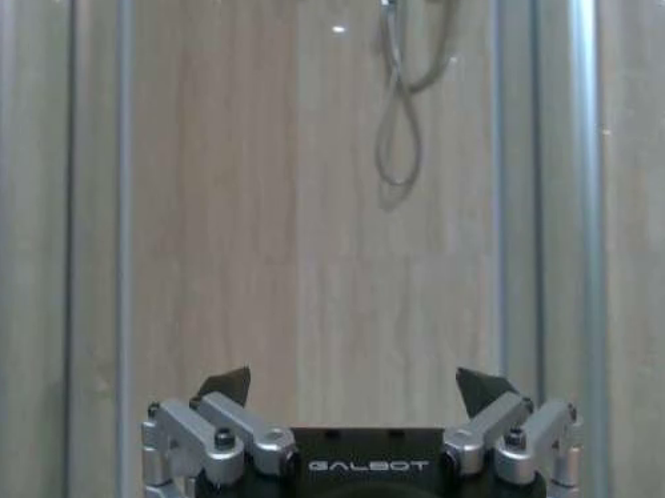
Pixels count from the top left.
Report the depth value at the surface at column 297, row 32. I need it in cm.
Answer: About 145.1 cm from the camera.
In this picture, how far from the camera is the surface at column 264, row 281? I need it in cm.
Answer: That's 133.1 cm.
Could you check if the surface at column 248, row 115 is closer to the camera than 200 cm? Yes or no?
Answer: yes
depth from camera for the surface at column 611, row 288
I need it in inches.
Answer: Somewhere near 34.5 in.
